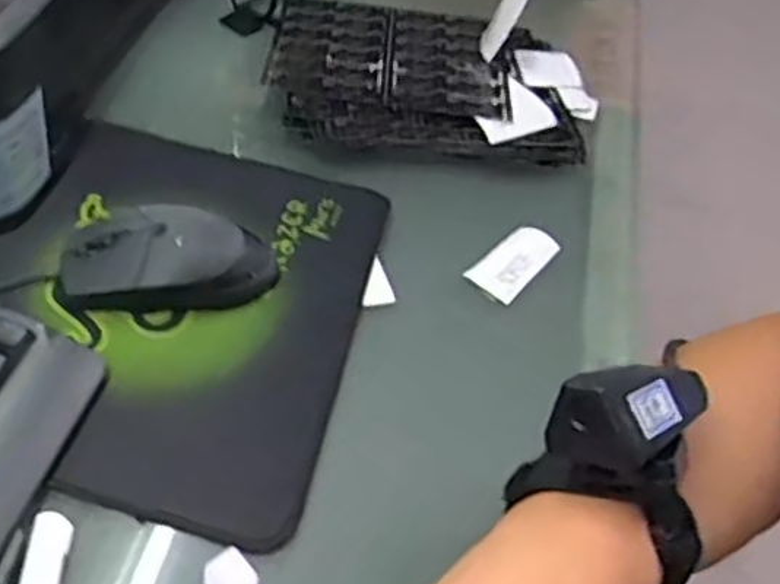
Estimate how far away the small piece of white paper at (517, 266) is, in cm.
51.4
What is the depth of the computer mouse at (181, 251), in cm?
46.8
